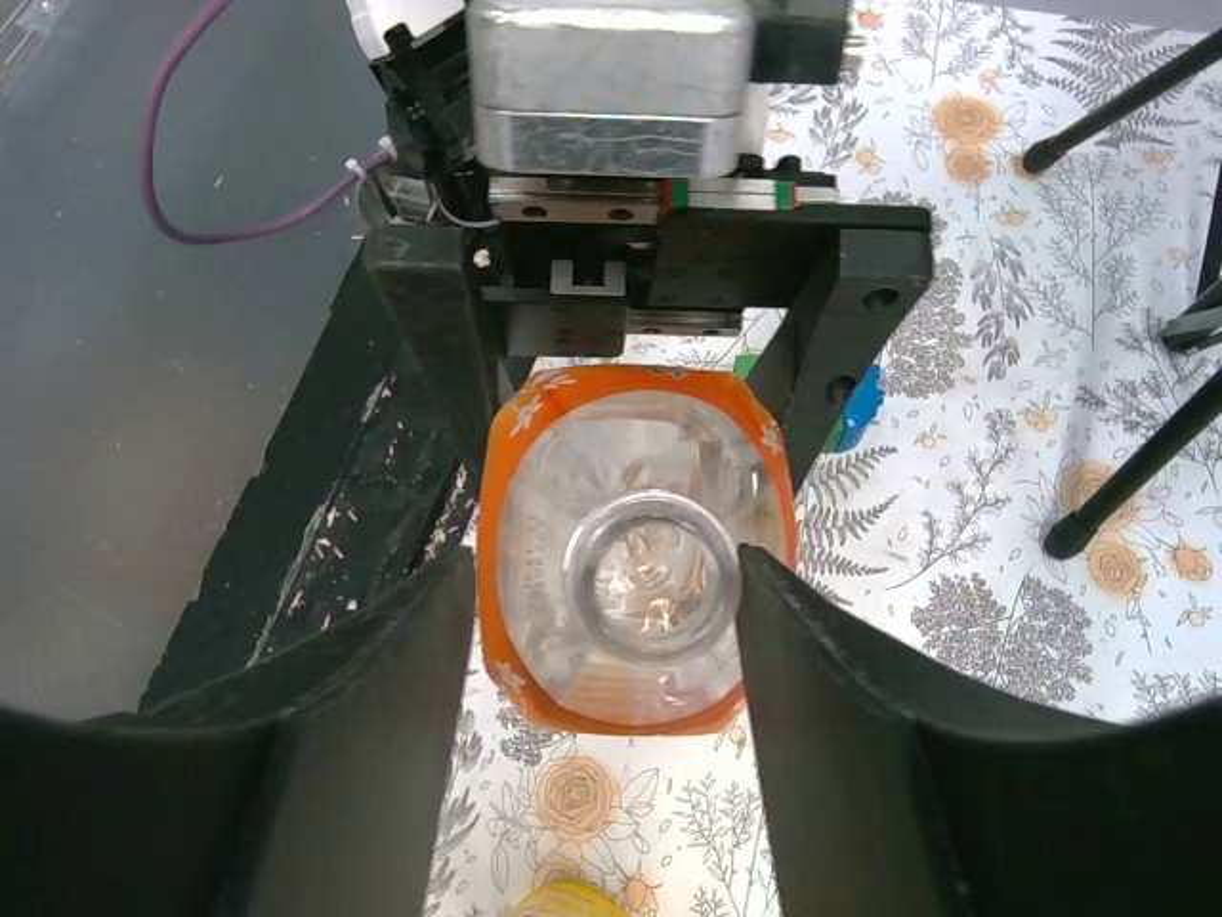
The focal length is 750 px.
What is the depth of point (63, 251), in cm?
55.1
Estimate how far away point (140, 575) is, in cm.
44.7
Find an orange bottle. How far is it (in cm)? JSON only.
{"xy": [631, 476], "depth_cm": 16.9}
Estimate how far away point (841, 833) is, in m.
0.081
